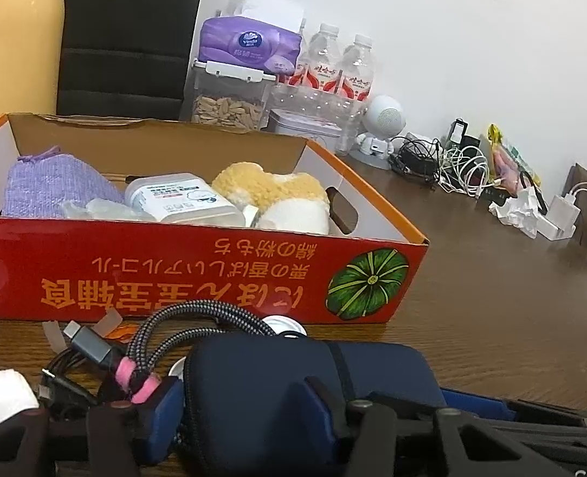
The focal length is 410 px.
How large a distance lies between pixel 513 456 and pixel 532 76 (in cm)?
100.8

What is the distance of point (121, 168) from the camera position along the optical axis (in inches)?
15.27

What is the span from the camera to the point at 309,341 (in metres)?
0.189

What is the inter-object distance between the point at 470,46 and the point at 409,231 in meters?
0.672

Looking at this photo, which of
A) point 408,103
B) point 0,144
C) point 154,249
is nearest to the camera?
point 154,249

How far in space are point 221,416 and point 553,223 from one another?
844mm

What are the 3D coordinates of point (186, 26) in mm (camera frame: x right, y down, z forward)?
(-135, -295, 488)

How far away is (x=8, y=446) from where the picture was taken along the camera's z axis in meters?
0.066

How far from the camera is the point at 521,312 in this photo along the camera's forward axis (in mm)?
389

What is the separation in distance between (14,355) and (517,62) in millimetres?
1018

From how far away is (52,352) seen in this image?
18.2 centimetres

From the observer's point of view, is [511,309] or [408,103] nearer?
[511,309]

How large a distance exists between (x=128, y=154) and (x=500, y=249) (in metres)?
0.507

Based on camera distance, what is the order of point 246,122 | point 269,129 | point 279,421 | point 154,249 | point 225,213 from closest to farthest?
point 279,421, point 154,249, point 225,213, point 246,122, point 269,129

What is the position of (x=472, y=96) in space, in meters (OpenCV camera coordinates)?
(0.395, -0.316, 0.789)

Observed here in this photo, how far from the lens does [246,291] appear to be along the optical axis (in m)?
0.232

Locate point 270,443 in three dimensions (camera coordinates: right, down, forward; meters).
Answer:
(-0.007, 0.075, 0.136)

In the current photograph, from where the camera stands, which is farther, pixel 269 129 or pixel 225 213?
pixel 269 129

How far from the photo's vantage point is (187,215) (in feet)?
0.829

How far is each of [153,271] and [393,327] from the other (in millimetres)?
183

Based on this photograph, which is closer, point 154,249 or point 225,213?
point 154,249

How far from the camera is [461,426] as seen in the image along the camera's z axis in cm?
8.6

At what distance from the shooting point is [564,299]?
1.535 ft
